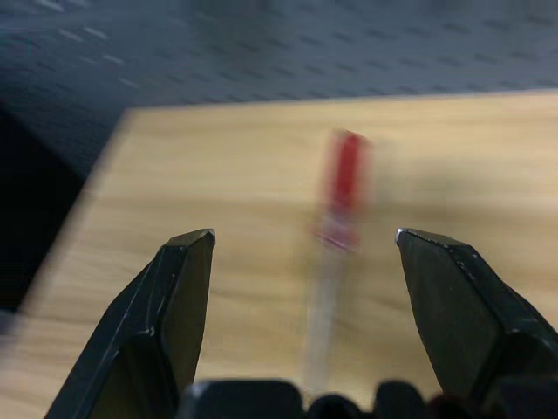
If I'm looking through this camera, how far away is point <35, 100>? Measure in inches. 15.5 inches
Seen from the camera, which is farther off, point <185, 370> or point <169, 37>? point <169, 37>
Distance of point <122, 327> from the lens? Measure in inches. 2.5 inches
